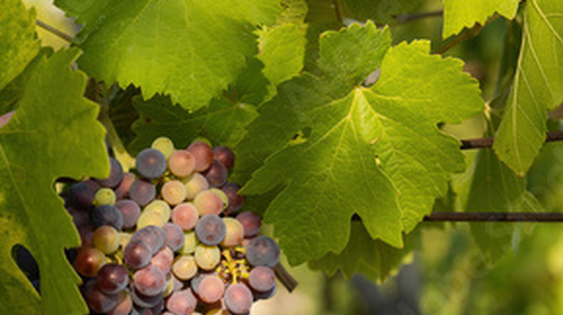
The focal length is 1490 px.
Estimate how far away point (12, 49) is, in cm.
63.7
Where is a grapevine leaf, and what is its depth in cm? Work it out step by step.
Pixel: (363, 142)
Edge pixels: (281, 244), (433, 57)
Span in the image = √((433 - 281)² + (244 - 57)²) = 241 px
Real span ≈ 11.0 cm
Distance from the camera = focal length · real span / span in the image = 1490 · 11.0 / 241 = 68.0 cm
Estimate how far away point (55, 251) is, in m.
0.626
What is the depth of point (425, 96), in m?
0.678
